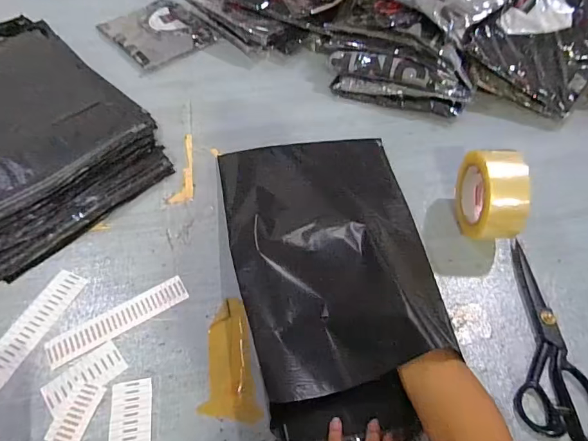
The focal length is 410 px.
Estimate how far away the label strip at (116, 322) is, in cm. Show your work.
Edge pixels: (47, 357), (184, 286)
Real size ≈ 19.3 cm
Size in pixels = √((184 - 47)² + (357 - 286)²) = 154 px
Depth = focal length × real size / size in pixels = 410 × 19.3 / 154 = 51.4 cm
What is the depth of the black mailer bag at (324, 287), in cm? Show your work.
Edge pixels: (283, 144), (351, 389)
Real size ≈ 32.9 cm
Size in pixels = √((351 - 283)² + (389 - 144)²) = 254 px
Depth = focal length × real size / size in pixels = 410 × 32.9 / 254 = 53.1 cm
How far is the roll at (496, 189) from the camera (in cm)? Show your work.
Edge pixels: (492, 150), (492, 239)
Real size ≈ 12.0 cm
Size in pixels = 239 - 150 = 89 px
Depth = focal length × real size / size in pixels = 410 × 12.0 / 89 = 55.3 cm
